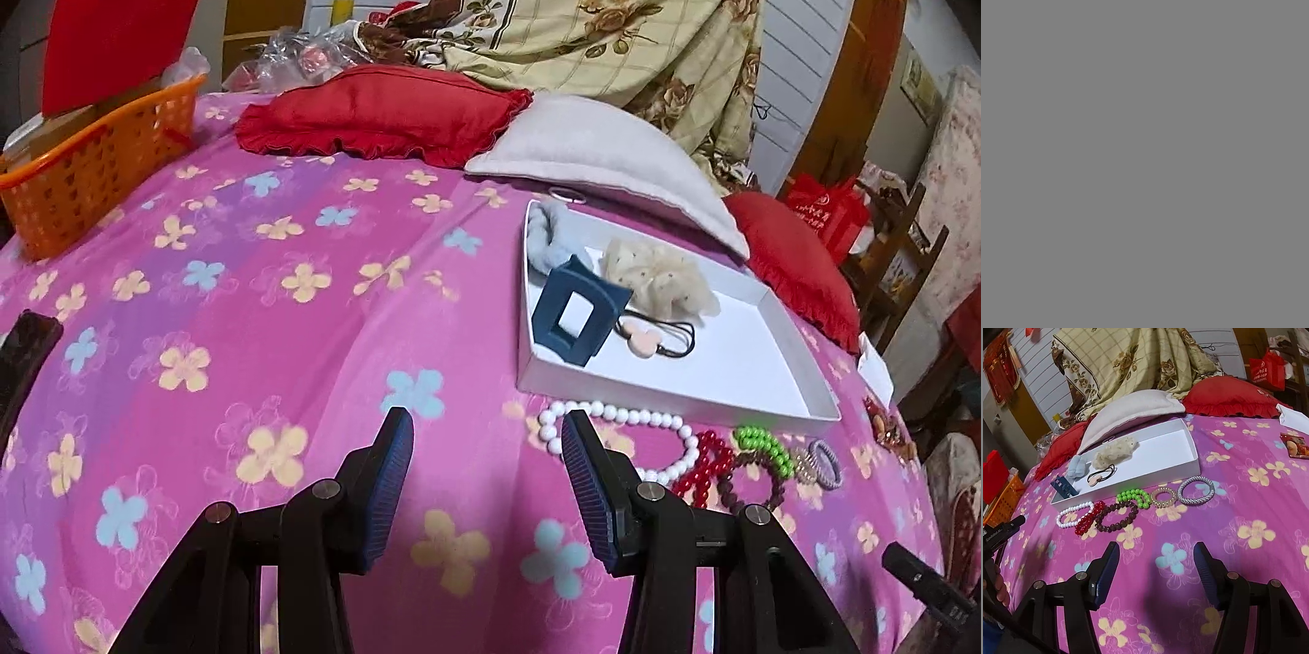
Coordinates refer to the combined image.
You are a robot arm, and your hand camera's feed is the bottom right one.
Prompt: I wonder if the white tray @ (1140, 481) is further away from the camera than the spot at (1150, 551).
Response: Yep

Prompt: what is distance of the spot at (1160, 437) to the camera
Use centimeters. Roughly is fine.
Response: 39 cm

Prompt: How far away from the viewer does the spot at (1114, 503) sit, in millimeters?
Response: 275 mm

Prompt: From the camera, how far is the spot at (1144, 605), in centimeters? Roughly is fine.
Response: 13 cm

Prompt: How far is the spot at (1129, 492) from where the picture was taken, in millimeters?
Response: 269 mm

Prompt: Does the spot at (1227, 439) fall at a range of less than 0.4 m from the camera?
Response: Yep

